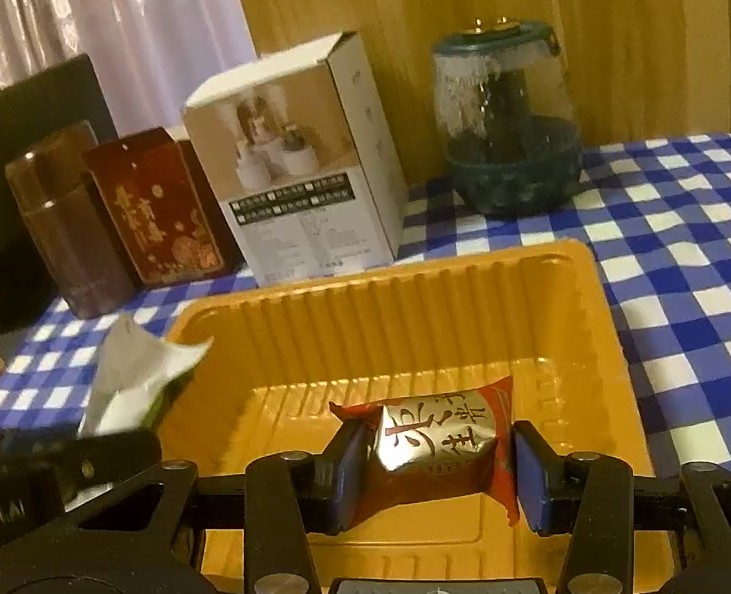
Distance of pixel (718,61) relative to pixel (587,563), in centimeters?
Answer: 59.9
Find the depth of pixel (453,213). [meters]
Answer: 0.491
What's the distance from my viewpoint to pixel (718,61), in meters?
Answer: 0.447
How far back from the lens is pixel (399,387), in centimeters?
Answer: 33.0
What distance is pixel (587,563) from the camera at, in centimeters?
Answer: 5.8
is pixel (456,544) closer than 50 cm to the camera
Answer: yes
